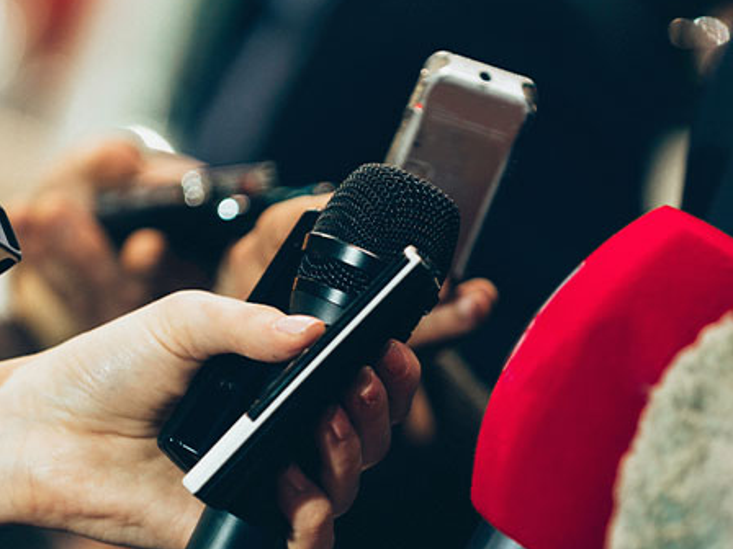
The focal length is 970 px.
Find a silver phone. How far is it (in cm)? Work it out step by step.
Position in the image: (462, 136)
Opposite edges: (452, 278), (468, 59)
Size in the image = sqrt((468 - 452)**2 + (278 - 59)**2) = 220 px
Physical size ~ 9.7 cm
Depth = focal length * physical size / size in the image = 970 * 9.7 / 220 = 42.8 cm
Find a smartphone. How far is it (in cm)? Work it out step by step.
Position in the image: (308, 392)
Opposite edges: (206, 504), (426, 262)
Size in the image = sqrt((426 - 206)**2 + (504 - 262)**2) = 327 px
Physical size ~ 11.3 cm
Depth = focal length * physical size / size in the image = 970 * 11.3 / 327 = 33.5 cm
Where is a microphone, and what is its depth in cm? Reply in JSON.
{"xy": [583, 417], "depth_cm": 31.2}
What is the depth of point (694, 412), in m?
0.221
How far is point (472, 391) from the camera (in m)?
0.569
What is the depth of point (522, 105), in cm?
42.1
